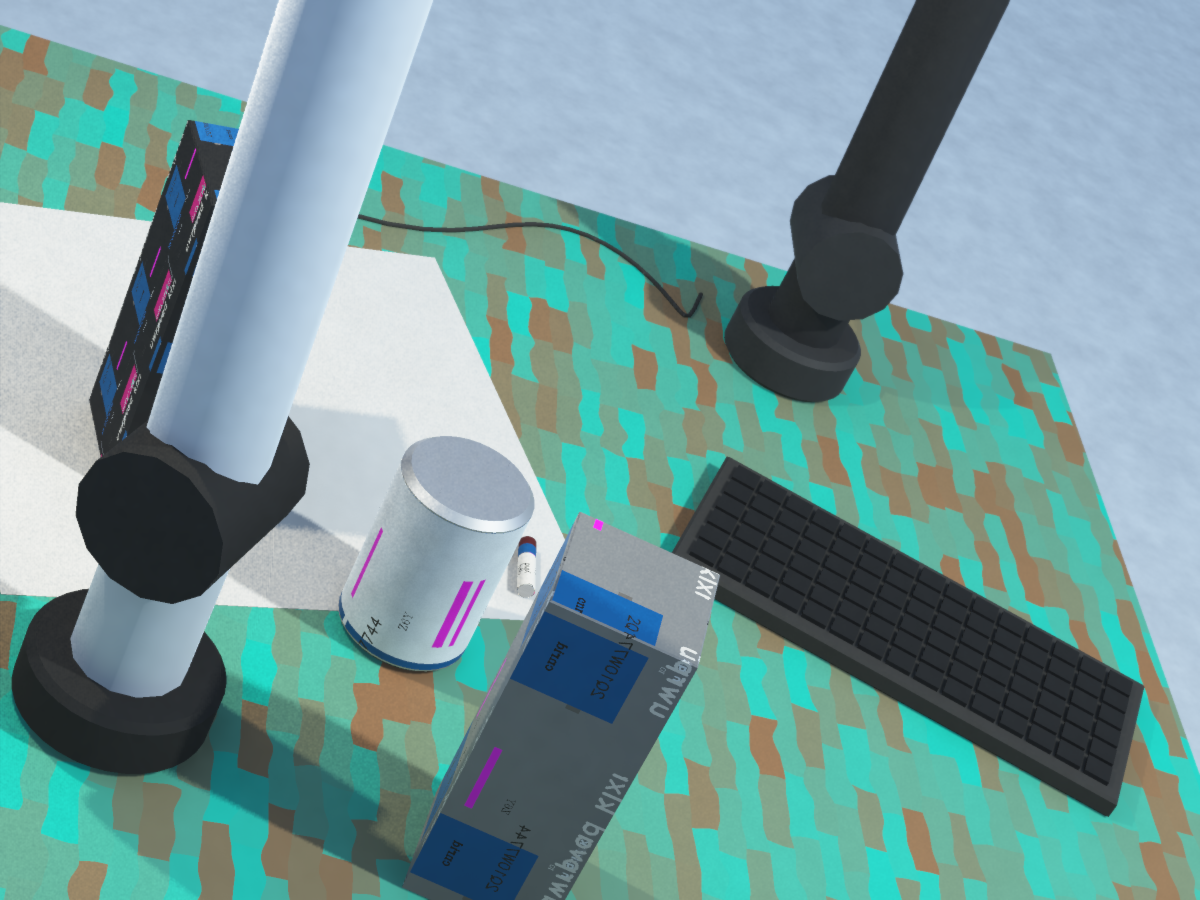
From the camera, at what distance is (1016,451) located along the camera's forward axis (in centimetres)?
178.1

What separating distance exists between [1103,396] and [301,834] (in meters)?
2.809

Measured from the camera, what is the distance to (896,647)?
151.3 cm

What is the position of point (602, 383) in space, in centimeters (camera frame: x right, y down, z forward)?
(0.2, -4.3, 163.9)

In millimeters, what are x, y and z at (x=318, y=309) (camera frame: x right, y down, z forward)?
(-122, -61, 1090)

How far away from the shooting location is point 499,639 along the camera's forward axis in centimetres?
139.8

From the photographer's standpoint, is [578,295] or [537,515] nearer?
[537,515]

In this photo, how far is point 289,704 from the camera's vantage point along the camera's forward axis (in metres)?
1.292

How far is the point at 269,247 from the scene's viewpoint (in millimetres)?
1057

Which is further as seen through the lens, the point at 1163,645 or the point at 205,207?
the point at 1163,645

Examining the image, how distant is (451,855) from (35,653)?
0.220 m

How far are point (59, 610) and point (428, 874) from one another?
0.221 m

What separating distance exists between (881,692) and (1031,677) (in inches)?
4.15

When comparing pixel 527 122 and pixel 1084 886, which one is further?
pixel 527 122

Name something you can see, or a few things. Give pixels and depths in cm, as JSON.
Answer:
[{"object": "battery", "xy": [526, 567], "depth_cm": 144.0}, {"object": "can", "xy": [435, 553], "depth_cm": 129.6}]

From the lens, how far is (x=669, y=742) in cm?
138.7

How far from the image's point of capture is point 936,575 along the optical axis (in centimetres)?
158.7

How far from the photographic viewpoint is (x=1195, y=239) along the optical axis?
4454 millimetres
